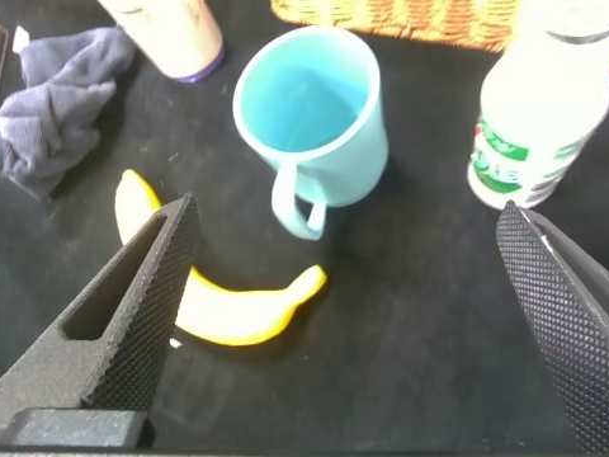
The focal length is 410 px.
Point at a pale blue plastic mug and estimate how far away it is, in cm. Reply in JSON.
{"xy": [307, 100], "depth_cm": 26.4}
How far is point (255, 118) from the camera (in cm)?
23.2
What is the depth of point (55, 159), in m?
0.339
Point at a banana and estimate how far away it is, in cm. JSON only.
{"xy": [234, 317], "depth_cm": 25.6}
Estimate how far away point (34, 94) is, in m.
0.323
